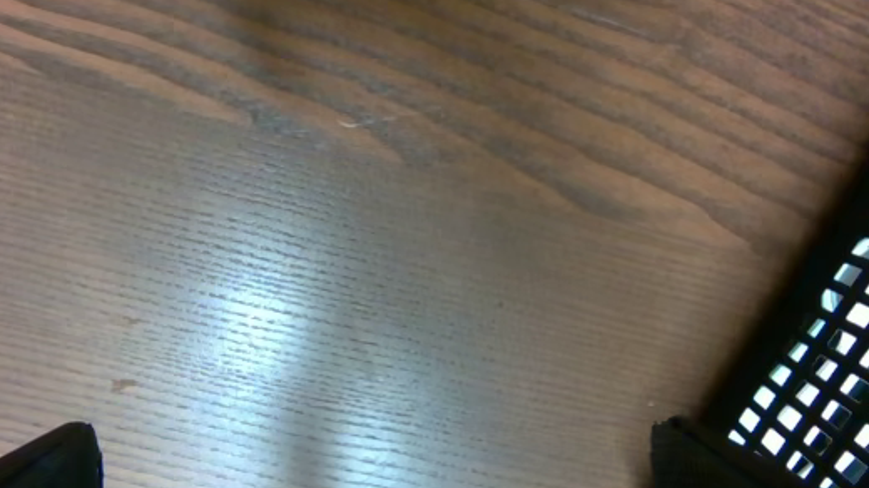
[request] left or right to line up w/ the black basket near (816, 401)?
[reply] In the photo, the black basket near (816, 401) is found to the right of the gripper.
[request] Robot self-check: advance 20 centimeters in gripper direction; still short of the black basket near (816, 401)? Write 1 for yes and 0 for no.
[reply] 0
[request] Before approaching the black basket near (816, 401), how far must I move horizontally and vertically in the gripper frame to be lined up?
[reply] To center the black basket near (816, 401) on the tool axis, the gripper moves 17.1 centimeters to the right and 7.6 centimeters down.
